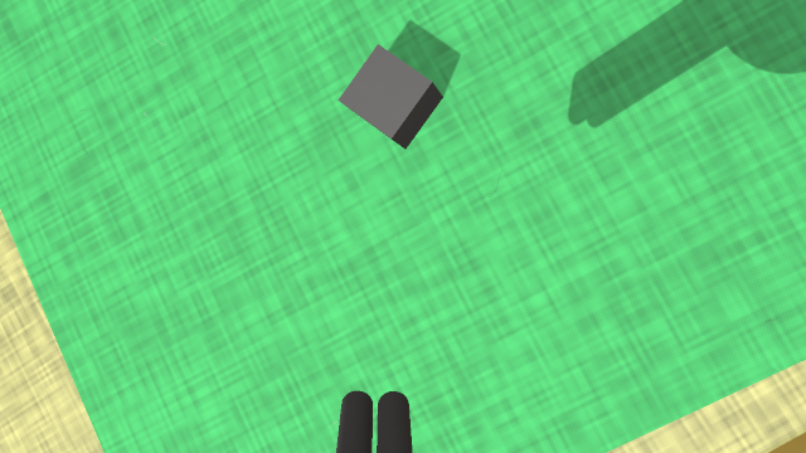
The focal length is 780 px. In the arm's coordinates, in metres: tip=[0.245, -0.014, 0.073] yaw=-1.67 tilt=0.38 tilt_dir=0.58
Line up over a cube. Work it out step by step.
Cube: at (392, 96)
Spot straight below the gripper: (469, 353)
Gap right in the image ~ -0.026 m
Gap up in the image ~ 0.094 m
Image right, in the arm's axes = (cos(yaw), sin(yaw)) = (cos(-1.67), sin(-1.67)) = (-0.099, -0.995)
Image up, in the arm's axes = (-sin(yaw), cos(yaw)) = (0.995, -0.099)
Move = gap right * image right + gap up * image up = -0.026 * (-0.099, -0.995) + 0.094 * (0.995, -0.099) = (0.096, 0.017) m
Goal = tip + move = (0.245, -0.014) + (0.096, 0.017) = (0.341, 0.003) m
Length of the move = sqrt(0.096**2 + 0.017**2) = 0.097 m
Lined up to begin with (within 0.02 m)? 0.097 >= 0.02, so no
